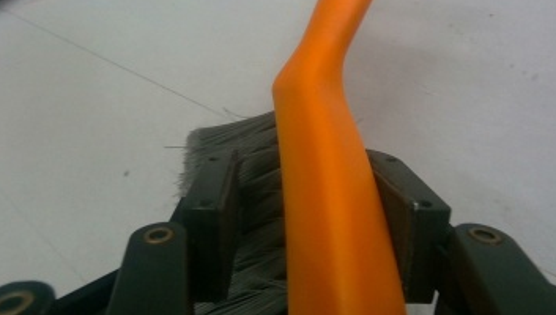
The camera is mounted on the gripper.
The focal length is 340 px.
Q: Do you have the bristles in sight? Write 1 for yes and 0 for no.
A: 1
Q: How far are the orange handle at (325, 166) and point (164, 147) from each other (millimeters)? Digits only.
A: 102
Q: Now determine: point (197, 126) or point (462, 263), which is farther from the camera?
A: point (197, 126)
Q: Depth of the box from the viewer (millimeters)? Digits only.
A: Not in frame.
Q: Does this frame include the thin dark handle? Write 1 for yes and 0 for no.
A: 0
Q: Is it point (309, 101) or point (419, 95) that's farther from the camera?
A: point (419, 95)
